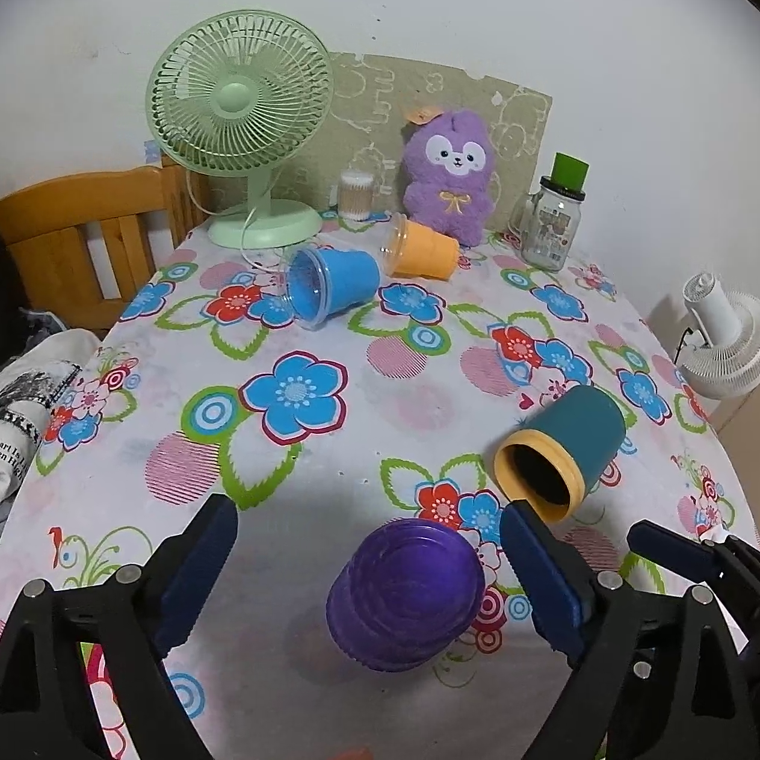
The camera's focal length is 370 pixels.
**With image x growing to the right, if the target is the blue cup near <327, 283> and the gripper is at the purple plush toy, is the error (target x minus gripper x) positive or negative?**
Negative

**Is it wrong to say the orange cup near <414, 250> isn't to the left of the green fan?**
No

**With focus locked on the green fan, does the purple plush toy sit in front of the focus or behind the focus?**
Behind the focus

**In a y-up frame laid over the photo, is the y component of the offset vector from the green fan toward the blue cup near <327, 283> negative or positive?**
Negative

**After mirroring the image top-to-bottom, which would appear higher, the green fan or the blue cup near <327, 283>?**
The blue cup

**In a depth map coloured red for near and blue for far, would the green fan be bluer than the purple plush toy?**
No

